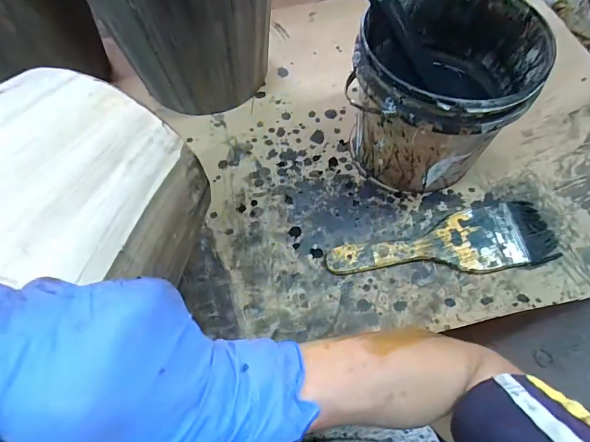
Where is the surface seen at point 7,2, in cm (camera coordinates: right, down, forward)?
(-28.3, -21.6, 37.1)

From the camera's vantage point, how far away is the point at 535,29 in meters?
0.346

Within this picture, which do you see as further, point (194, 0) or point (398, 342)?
point (194, 0)

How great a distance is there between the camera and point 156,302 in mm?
156

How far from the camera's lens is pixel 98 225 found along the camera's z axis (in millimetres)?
216

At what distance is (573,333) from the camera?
101.3 centimetres

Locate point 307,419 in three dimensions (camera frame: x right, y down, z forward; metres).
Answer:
(0.006, 0.091, 0.172)

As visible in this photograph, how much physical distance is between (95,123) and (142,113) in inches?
1.37

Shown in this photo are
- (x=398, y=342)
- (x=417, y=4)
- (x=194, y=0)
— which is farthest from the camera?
(x=417, y=4)

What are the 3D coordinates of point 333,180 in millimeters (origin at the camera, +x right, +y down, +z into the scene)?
(48, -51, 460)

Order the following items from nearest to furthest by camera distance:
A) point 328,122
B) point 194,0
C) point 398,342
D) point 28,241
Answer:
point 28,241, point 398,342, point 194,0, point 328,122

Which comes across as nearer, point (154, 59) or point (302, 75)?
point (154, 59)

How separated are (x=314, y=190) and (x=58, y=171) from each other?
0.289m

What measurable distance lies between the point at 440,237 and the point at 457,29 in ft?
0.779

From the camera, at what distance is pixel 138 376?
0.137 meters

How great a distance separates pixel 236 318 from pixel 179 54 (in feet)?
0.968

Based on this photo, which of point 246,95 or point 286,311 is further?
point 246,95

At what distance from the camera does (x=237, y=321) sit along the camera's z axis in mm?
389

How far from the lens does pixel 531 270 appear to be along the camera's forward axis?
39.9cm

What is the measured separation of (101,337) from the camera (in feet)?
0.435

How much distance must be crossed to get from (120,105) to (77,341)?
0.595ft

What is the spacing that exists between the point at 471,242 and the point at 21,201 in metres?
0.400

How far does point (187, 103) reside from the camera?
48.6cm
